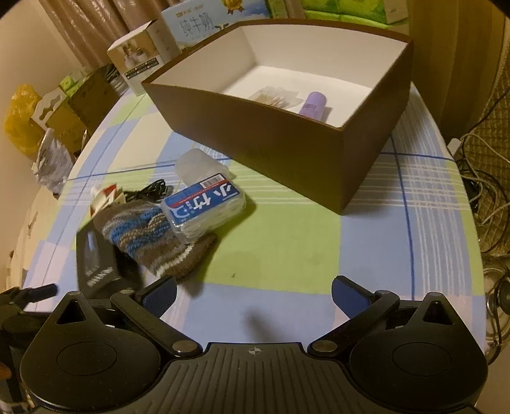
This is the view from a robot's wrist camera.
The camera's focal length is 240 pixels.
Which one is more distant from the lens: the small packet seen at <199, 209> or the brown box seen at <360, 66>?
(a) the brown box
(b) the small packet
(a)
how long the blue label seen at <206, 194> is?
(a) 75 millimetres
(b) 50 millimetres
(a)
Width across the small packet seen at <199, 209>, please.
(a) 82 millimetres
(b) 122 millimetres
(a)
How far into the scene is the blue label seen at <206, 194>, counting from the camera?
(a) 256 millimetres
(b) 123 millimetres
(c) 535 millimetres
(a)
